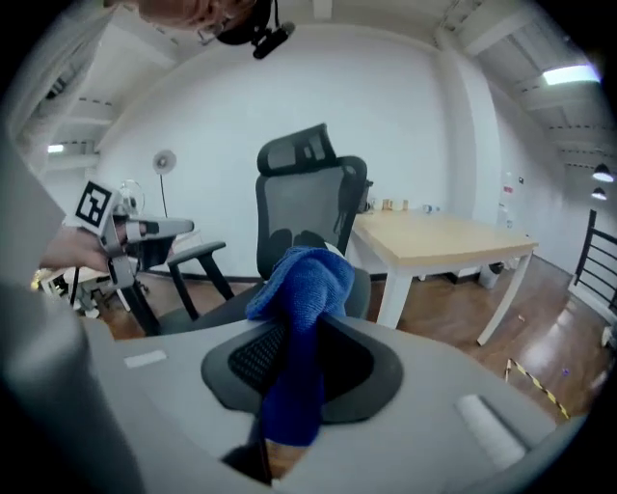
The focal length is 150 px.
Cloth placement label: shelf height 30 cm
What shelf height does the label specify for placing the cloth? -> 30 cm
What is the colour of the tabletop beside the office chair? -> The tabletop is a light wood colour.
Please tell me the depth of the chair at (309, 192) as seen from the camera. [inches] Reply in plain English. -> 19 in, roughly.
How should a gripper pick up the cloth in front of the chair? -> The gripper should pinch a fold of the soft fabric and lift it gently so that it does not snag on anything nearby.
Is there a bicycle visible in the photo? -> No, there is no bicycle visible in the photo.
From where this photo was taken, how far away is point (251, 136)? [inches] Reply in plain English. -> It's about 38 in away.
